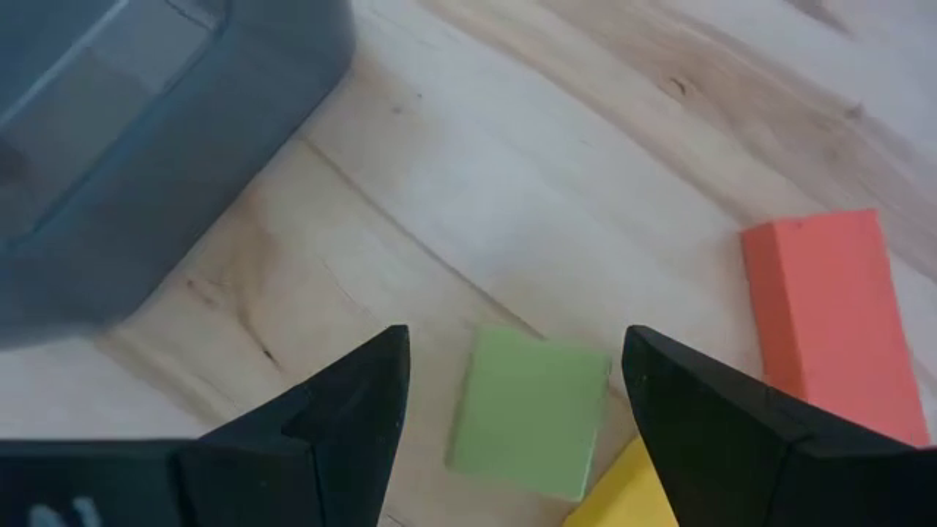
Would a gripper entering from the right border of the photo reach the yellow block seen at <625, 502> sooner than one entering from the left border?
yes
If paint floods the photo upward from the bottom, does the red block seen at <830, 334> stay clear of it longer than the green block seen at <529, 422>?
yes
Going by the picture, should the yellow block seen at <625, 502> be shifted left or right to make it less off-centre?
left
If the items were listed from top to bottom as they appear in the image, would the green block seen at <529, 422> come after the yellow block seen at <625, 502>?
no
Would swinging the camera left bring the red block seen at <830, 334> closer to the middle of the image?
no
If the red block seen at <830, 334> were slid straight up to the top edge of the photo, would it still be in the left half?
no
